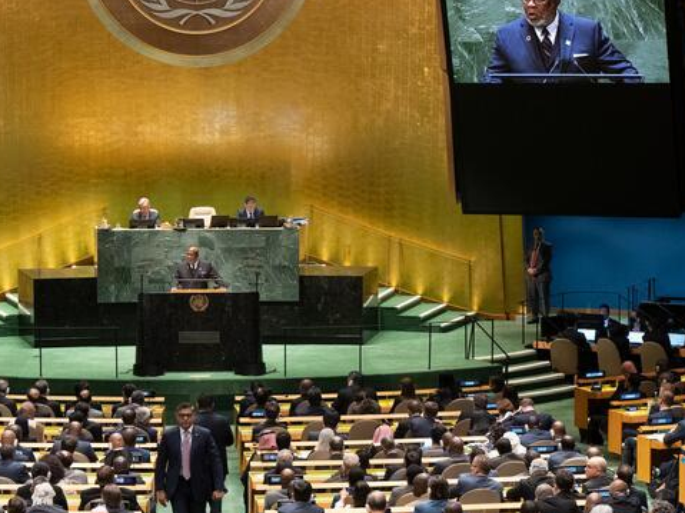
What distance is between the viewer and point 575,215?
2485 cm

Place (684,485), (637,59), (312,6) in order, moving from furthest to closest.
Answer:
(312,6)
(637,59)
(684,485)

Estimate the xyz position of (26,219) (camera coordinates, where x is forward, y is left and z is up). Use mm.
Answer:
(27816, 4359, 508)

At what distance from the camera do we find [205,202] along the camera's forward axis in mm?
28475

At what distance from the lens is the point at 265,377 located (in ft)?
77.7

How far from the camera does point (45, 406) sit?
782 inches

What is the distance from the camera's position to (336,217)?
28.4 metres

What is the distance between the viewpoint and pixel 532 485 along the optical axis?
1559cm

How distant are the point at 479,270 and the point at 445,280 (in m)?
0.49

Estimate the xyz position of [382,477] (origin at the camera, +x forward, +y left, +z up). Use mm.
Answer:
(17160, -330, -1854)

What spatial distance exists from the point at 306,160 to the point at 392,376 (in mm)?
5248

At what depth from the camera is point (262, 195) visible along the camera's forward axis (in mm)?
28527

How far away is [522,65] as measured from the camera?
2383 cm

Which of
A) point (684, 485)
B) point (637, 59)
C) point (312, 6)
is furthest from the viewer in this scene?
point (312, 6)

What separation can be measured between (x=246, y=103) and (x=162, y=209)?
192 cm

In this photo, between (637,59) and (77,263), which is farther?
(77,263)

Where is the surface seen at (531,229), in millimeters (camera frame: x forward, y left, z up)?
(28715, -2639, 386)

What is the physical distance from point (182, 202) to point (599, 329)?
6666 mm

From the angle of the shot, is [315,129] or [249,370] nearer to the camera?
[249,370]

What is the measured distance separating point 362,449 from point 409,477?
1.99m

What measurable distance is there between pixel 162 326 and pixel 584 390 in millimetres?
4857

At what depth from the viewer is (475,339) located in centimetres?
2669

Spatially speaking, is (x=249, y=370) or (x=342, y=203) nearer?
(x=249, y=370)
